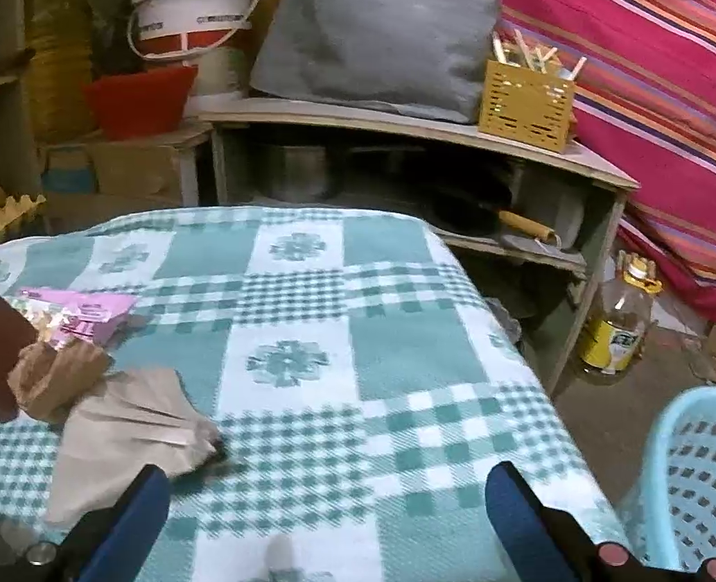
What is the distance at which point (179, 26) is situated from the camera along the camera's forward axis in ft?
2.39

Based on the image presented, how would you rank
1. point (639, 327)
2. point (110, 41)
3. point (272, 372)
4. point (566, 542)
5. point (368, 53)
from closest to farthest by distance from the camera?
point (566, 542), point (272, 372), point (368, 53), point (110, 41), point (639, 327)

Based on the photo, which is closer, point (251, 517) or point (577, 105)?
point (251, 517)

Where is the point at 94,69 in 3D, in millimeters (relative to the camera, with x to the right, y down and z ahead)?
(-592, -546, 762)

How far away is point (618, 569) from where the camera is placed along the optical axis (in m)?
0.06

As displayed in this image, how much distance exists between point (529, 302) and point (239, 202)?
690 millimetres

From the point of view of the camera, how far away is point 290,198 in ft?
2.77

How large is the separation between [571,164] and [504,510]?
671mm

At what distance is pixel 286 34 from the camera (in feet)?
2.54

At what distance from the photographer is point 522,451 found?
0.663 ft

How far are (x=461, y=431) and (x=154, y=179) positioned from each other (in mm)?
616

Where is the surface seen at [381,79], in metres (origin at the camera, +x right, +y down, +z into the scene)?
(0.048, -0.386, 0.711)

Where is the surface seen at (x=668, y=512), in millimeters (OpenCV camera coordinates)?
(151, 97, 142)

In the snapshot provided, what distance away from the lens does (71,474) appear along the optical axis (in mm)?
146

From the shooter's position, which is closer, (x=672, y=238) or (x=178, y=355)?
(x=178, y=355)

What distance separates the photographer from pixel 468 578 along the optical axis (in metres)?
0.14

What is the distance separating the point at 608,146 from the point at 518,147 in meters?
0.49

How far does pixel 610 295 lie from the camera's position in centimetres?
94.5

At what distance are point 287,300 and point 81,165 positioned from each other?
602mm

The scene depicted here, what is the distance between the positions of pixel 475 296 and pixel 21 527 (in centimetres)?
34.1

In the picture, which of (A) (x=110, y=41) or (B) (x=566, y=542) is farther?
(A) (x=110, y=41)

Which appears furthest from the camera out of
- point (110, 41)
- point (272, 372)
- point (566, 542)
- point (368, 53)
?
point (110, 41)

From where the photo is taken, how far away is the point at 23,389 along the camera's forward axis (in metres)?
0.16
